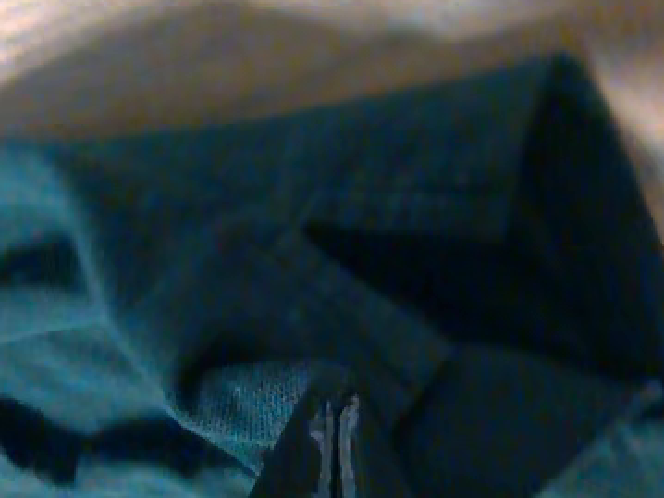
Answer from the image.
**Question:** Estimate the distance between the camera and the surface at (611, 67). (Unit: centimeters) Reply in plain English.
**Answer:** The camera sees the surface at (611, 67) at a depth of 12 centimeters.

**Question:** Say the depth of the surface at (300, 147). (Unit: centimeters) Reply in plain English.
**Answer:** The camera's distance to the surface at (300, 147) comes out to 16 centimeters.

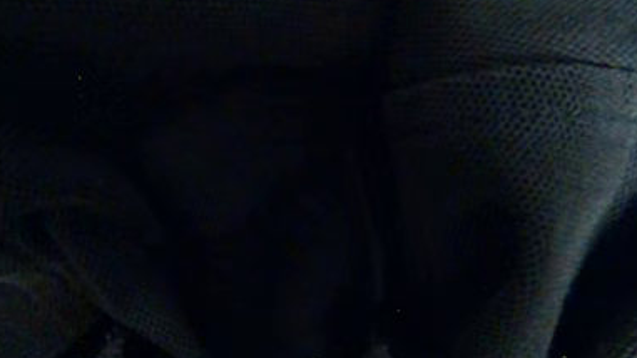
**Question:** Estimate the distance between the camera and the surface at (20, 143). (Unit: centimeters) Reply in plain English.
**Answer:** The camera sees the surface at (20, 143) at a depth of 7 centimeters.

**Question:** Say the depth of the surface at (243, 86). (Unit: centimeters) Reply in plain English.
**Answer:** The camera's distance to the surface at (243, 86) comes out to 9 centimeters.

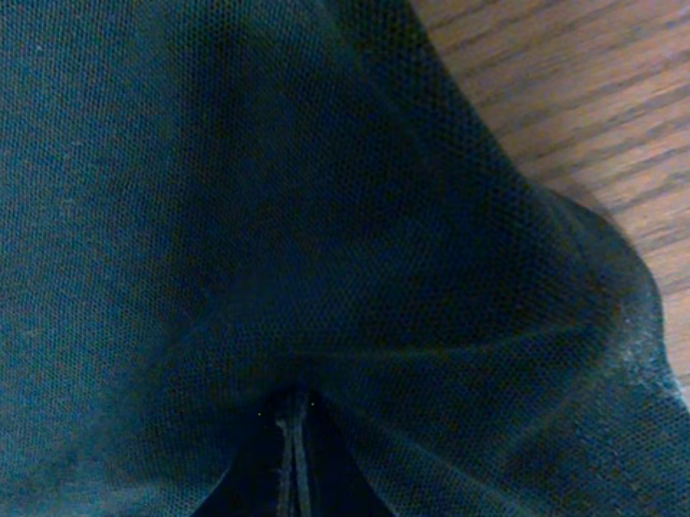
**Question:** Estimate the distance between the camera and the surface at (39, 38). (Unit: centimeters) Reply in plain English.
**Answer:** The camera sees the surface at (39, 38) at a depth of 8 centimeters.

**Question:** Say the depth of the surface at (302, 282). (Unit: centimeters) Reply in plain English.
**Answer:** The camera's distance to the surface at (302, 282) comes out to 9 centimeters.

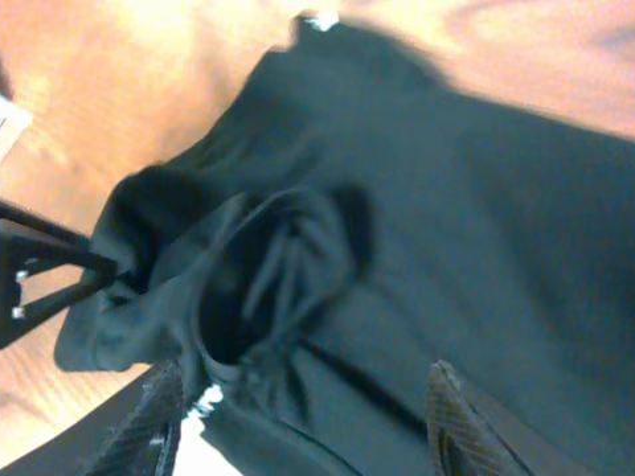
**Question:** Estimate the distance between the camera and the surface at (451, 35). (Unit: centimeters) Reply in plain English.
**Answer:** The camera sees the surface at (451, 35) at a depth of 33 centimeters.

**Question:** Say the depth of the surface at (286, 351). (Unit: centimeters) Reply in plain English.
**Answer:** The camera's distance to the surface at (286, 351) comes out to 28 centimeters.

